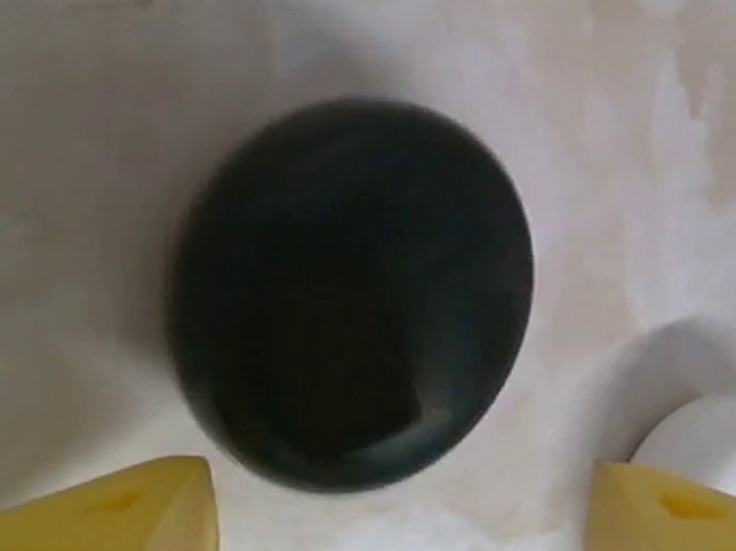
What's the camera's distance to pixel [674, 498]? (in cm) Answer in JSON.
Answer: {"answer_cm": 8.1}
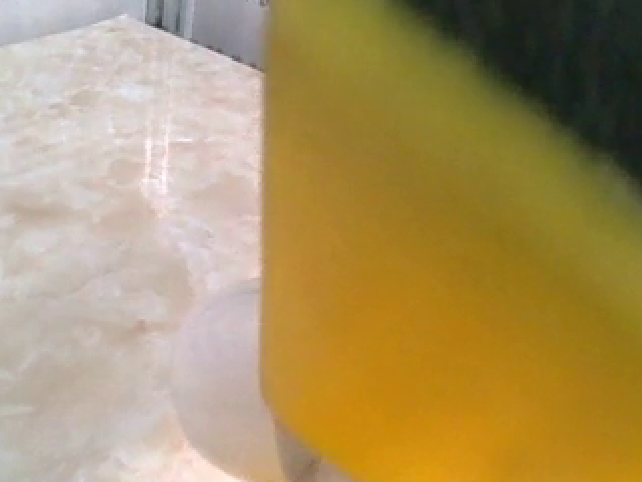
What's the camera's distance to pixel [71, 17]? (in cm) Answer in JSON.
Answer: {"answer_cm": 82.4}
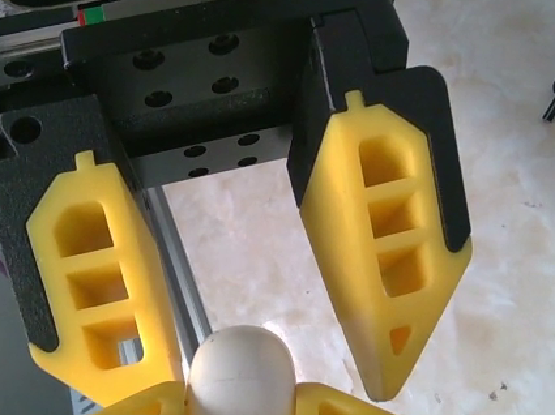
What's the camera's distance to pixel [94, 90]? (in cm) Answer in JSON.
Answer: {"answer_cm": 11.1}
